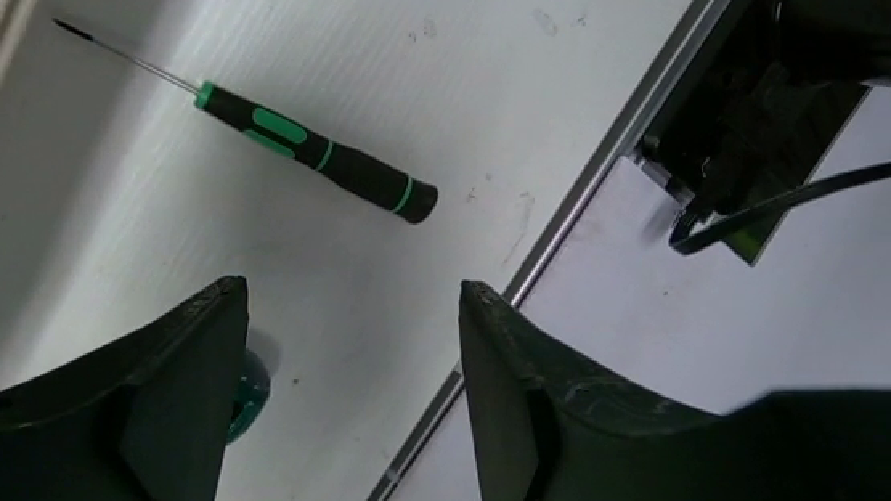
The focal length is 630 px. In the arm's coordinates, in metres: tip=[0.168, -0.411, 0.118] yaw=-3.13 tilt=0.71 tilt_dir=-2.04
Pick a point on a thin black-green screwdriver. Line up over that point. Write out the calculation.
Thin black-green screwdriver: pixel (305, 153)
Spot straight below the gripper: (262, 200)
Gap right in the image ≈ 0.014 m
Gap up in the image ≈ 0.019 m
Image right, in the arm's axes = (cos(yaw), sin(yaw)) = (cos(-3.13), sin(-3.13)) = (-1.000, -0.012)
Image up, in the arm's axes = (-sin(yaw), cos(yaw)) = (0.012, -1.000)
Move = gap right · image right + gap up · image up = 0.014 · (-1.000, -0.012) + 0.019 · (0.012, -1.000) = (-0.014, -0.019) m
Target = tip + move = (0.168, -0.411) + (-0.014, -0.019) = (0.154, -0.430) m
Distance to move = √((-0.014)² + (-0.019)²) = 0.024 m
Already lined up (within 0.02 m)? 0.024 ≥ 0.02, so no
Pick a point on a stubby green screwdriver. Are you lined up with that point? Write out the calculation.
Stubby green screwdriver: pixel (251, 402)
Spot straight below the gripper: (262, 200)
Gap right in the image ≈ -0.013 m
Gap up in the image ≈ -0.070 m
Image right, in the arm's axes = (cos(yaw), sin(yaw)) = (cos(-3.13), sin(-3.13)) = (-1.000, -0.012)
Image up, in the arm's axes = (-sin(yaw), cos(yaw)) = (0.012, -1.000)
Move = gap right · image right + gap up · image up = -0.013 · (-1.000, -0.012) + (-0.070) · (0.012, -1.000) = (0.012, 0.070) m
Target = tip + move = (0.168, -0.411) + (0.012, 0.070) = (0.180, -0.341) m
Distance to move = √(0.012² + 0.070²) = 0.071 m
Lined up (within 0.02 m)? 0.071 ≥ 0.02, so no
